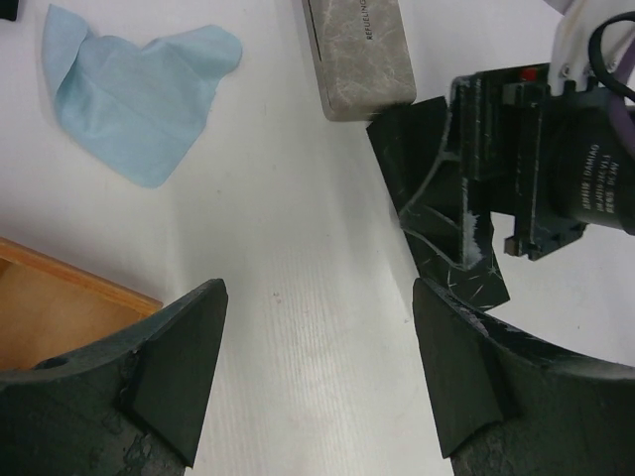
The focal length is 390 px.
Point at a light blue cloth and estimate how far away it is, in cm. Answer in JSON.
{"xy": [135, 104], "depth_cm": 24.7}
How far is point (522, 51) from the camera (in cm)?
37.3
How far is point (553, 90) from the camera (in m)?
0.172
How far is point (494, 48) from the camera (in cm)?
36.2
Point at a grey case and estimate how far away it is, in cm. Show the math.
Position in the image: (358, 37)
Opposite edges: (314, 63), (406, 46)
Size in the image = sqrt((406 - 314)^2 + (63 - 46)^2) = 94 px
Actual size: about 7.0 cm
Distance = focal length * actual size / size in the image = 390 * 7.0 / 94 = 29.0 cm
